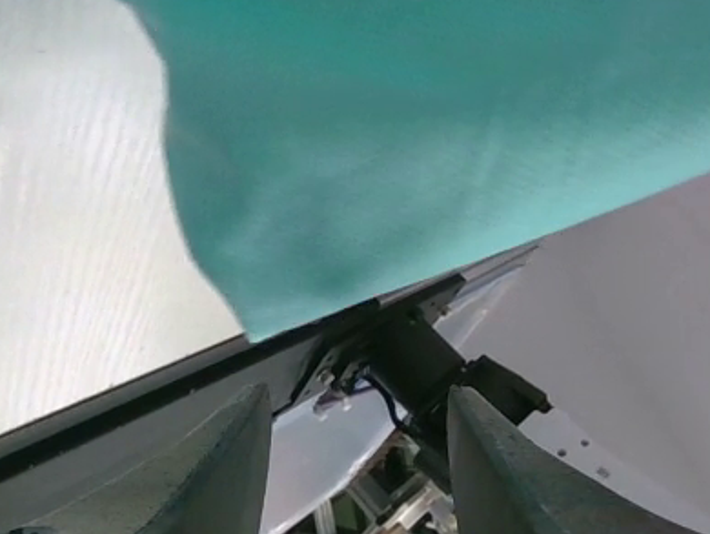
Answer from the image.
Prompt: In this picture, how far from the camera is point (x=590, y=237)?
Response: That's 779 mm.

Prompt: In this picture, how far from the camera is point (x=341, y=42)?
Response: That's 124 mm.

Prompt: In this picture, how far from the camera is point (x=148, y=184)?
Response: That's 238 mm.

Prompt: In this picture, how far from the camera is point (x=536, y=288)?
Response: That's 835 mm.

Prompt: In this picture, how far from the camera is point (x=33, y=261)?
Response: That's 224 mm.

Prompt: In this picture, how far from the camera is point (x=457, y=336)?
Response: That's 854 mm.

